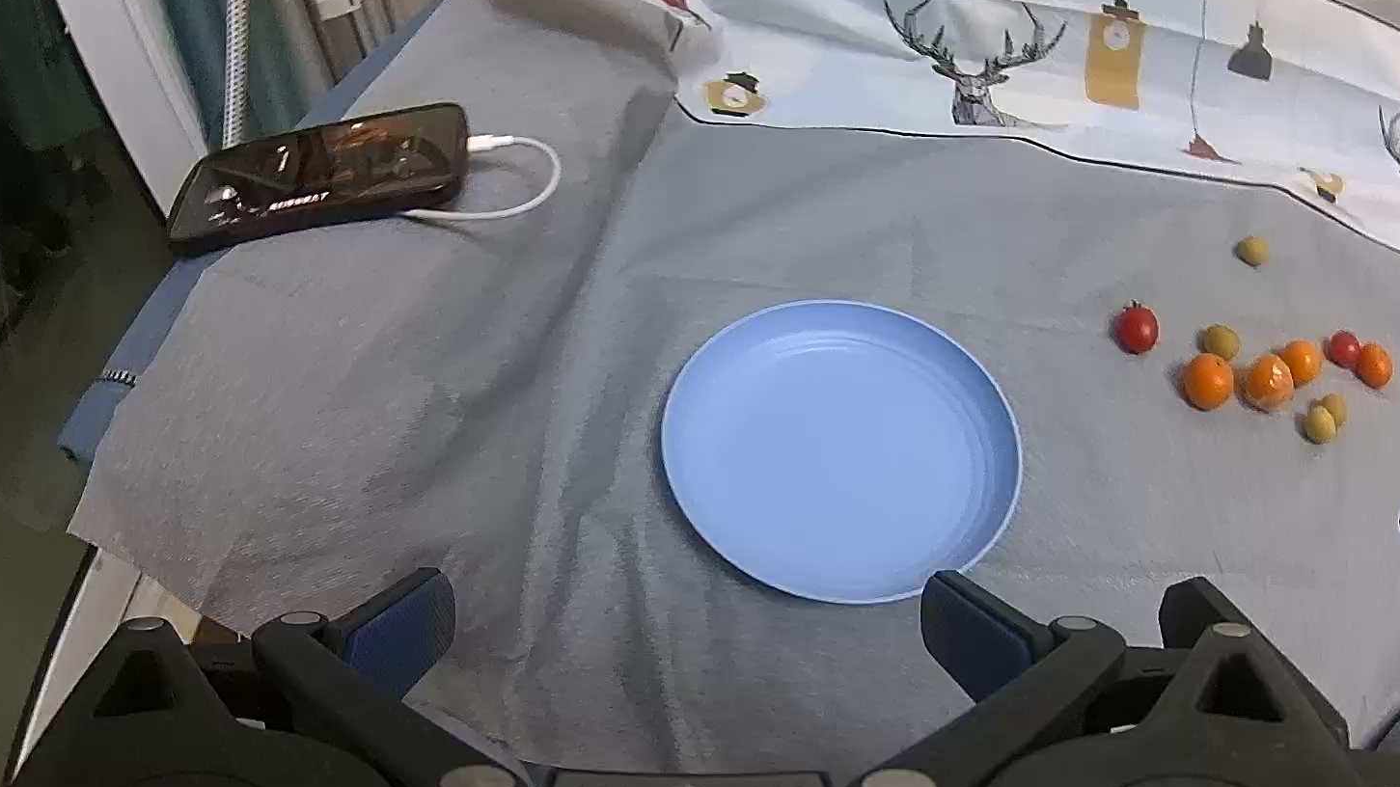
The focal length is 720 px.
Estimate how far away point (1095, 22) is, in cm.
55.8
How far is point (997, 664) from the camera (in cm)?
10.4
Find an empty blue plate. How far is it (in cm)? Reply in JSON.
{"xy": [837, 447], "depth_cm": 39.4}
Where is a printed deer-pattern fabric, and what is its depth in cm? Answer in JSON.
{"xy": [1001, 38], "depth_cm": 60.0}
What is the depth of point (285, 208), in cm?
29.0
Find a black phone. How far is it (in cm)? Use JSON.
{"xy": [322, 176], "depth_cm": 30.3}
